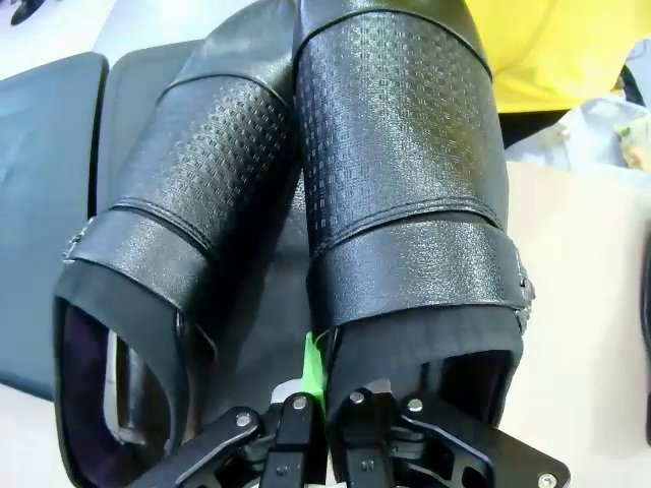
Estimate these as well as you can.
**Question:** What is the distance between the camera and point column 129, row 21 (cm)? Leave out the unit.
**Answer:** 140.6

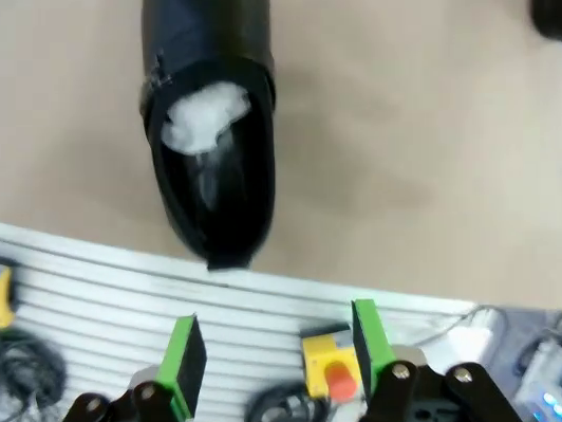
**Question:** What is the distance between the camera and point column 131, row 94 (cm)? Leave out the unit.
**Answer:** 26.5

